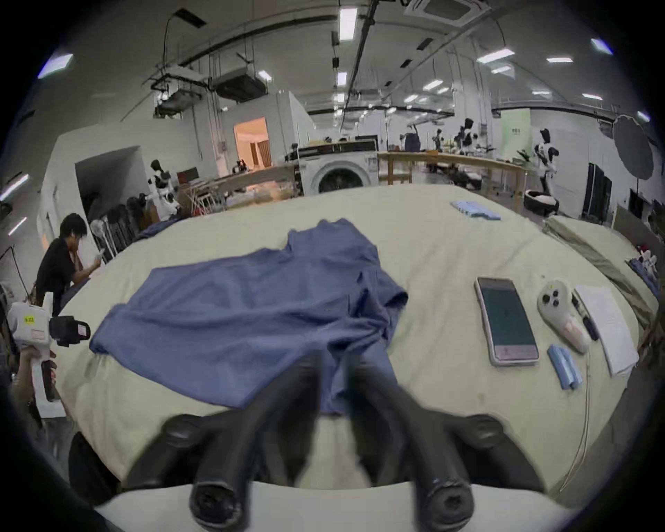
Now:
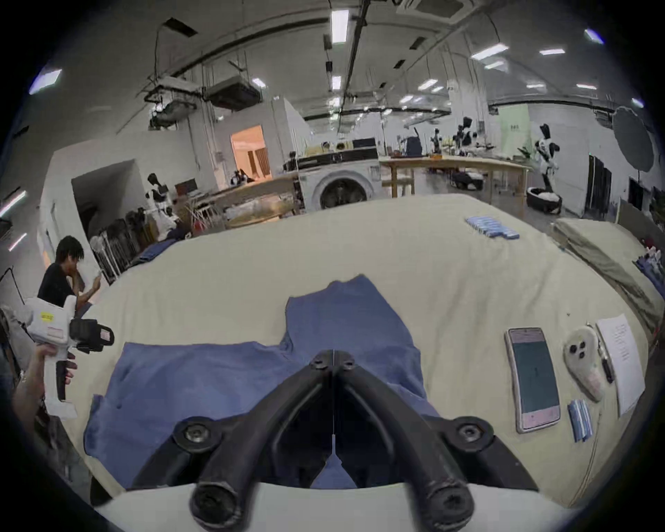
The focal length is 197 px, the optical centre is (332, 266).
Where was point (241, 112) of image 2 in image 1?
[246, 103]
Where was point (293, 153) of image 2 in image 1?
[295, 145]
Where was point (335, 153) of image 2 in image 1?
[335, 144]
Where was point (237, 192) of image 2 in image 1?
[238, 179]
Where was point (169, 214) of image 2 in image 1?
[170, 200]
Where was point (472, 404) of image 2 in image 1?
[441, 334]
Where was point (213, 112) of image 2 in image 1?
[218, 103]
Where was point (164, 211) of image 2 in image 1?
[165, 197]
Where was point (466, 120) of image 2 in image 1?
[467, 121]
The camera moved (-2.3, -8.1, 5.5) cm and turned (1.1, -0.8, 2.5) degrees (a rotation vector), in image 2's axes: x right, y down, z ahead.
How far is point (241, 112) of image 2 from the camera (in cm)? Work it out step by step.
Match in image 1: (246, 103)
Lens distortion: too large to triangulate
Estimated depth ≈ 455.2 cm
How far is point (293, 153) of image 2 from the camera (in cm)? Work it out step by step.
Match in image 1: (295, 145)
Lens distortion: too large to triangulate
Estimated depth ≈ 252.7 cm
